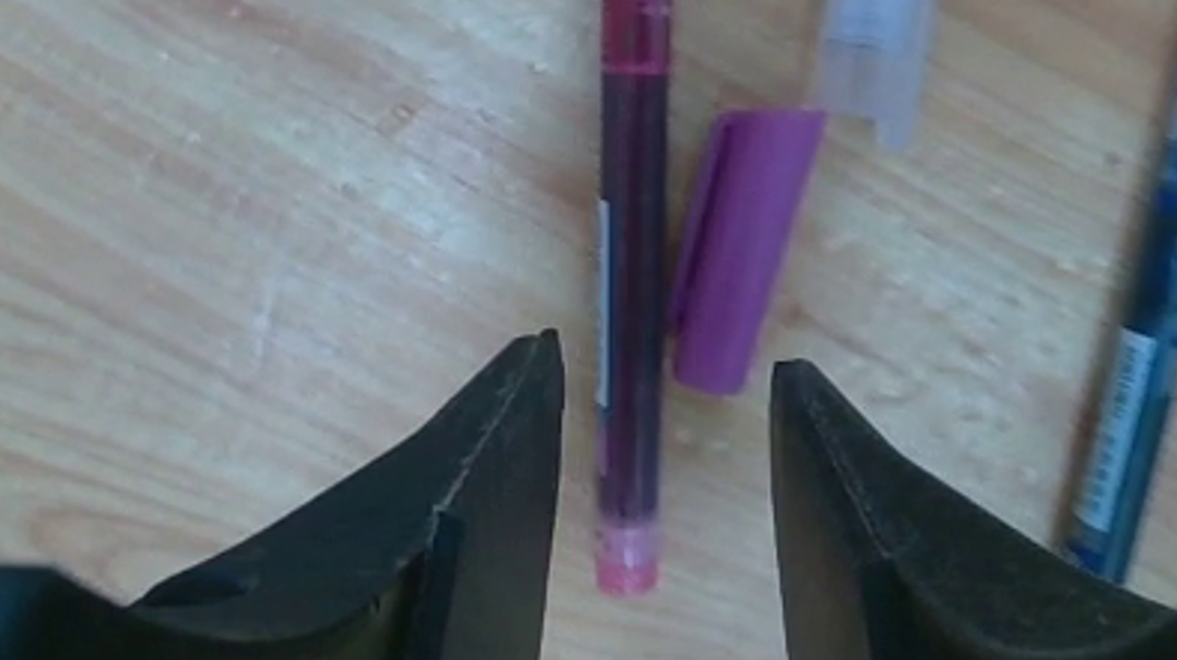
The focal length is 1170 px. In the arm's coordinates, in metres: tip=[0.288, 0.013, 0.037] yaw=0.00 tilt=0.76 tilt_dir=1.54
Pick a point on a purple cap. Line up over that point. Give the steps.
Purple cap: at (757, 159)
Going straight down, the gripper lands at: (659, 343)
Offset right in the image: about 0.013 m
Offset up in the image: about 0.026 m
Image right, in the arm's axes = (cos(yaw), sin(yaw)) = (cos(0.00), sin(0.00)) = (1.000, 0.000)
Image up, in the arm's axes = (-sin(yaw), cos(yaw)) = (0.000, 1.000)
Move = offset right * image right + offset up * image up = 0.013 * (1.000, 0.000) + 0.026 * (0.000, 1.000) = (0.013, 0.026) m
Target = tip + move = (0.288, 0.013) + (0.013, 0.026) = (0.301, 0.039) m
Distance to move = sqrt(0.013^2 + 0.026^2) = 0.029 m
Lined up already (within 0.02 m)? 0.029 >= 0.02, so no
